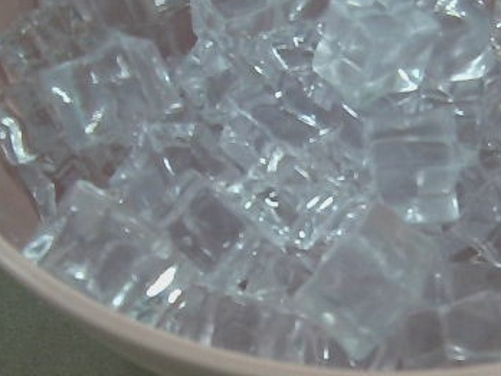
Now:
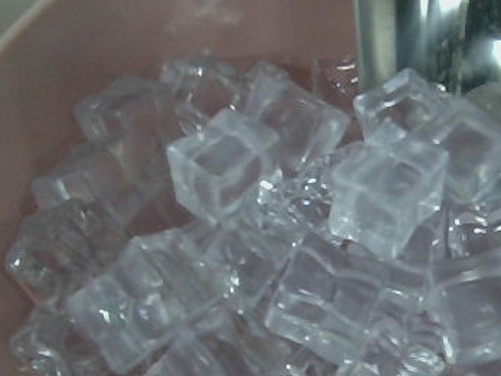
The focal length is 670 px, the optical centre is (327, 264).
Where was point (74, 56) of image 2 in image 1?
out of view
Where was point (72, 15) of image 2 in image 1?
out of view
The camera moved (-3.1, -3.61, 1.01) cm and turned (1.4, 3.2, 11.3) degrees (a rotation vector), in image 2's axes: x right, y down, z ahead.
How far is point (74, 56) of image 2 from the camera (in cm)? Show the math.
Match in image 1: out of view, so can't triangulate
Depth ≈ 19.0 cm
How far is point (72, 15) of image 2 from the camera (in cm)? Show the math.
Match in image 1: out of view, so can't triangulate
Depth ≈ 18.7 cm
